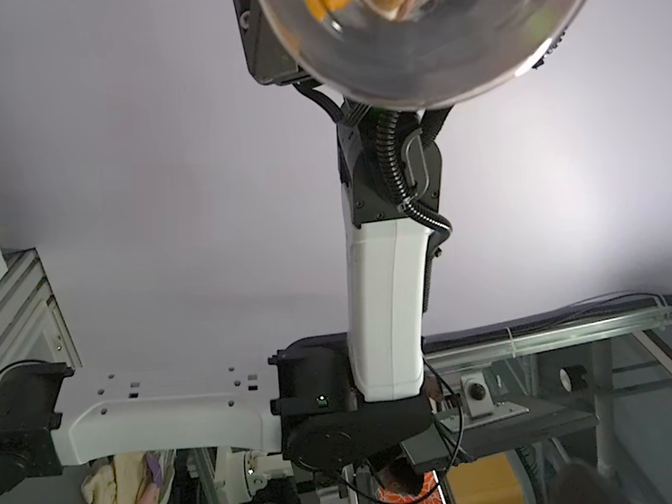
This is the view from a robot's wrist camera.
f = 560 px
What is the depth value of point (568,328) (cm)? Its depth is about 89 cm.
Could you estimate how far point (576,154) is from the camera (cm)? It's roughly 79 cm from the lens.
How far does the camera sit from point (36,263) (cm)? It's roughly 77 cm from the lens.
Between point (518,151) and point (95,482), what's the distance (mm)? It's about 736 mm.
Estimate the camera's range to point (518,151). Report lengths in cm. 78 cm from the camera.
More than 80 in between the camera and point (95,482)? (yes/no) No
